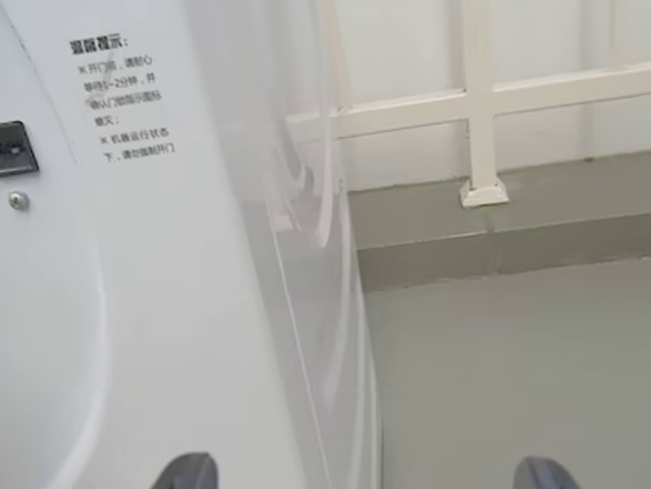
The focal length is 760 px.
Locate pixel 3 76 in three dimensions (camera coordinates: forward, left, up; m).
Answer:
(0.301, 0.122, 0.063)

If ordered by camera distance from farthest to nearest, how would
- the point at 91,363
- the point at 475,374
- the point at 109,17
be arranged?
the point at 475,374 > the point at 91,363 > the point at 109,17

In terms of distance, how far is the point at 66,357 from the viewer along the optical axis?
0.35 metres

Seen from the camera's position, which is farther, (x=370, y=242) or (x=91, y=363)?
(x=370, y=242)

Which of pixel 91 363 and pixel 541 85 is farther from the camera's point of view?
pixel 541 85

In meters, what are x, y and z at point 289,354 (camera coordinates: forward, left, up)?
(0.351, 0.016, -0.052)

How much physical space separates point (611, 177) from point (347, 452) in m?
0.79

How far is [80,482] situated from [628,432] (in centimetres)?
55.8

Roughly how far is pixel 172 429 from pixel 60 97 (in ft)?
0.51

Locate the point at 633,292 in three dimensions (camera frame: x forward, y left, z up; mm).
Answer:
(958, -395, -63)

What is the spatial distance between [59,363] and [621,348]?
684 millimetres

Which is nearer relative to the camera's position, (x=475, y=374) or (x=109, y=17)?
(x=109, y=17)

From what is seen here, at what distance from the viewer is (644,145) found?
1.18 meters

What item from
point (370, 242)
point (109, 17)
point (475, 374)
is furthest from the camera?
point (370, 242)

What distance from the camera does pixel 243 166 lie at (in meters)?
0.32

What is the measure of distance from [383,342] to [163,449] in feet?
1.99

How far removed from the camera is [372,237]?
1.05 m

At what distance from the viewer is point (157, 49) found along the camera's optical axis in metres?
0.28

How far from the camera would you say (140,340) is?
1.078ft

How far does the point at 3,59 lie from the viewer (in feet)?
0.98

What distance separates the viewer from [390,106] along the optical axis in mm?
1040

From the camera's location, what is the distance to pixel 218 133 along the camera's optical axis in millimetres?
293

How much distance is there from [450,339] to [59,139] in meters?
0.69
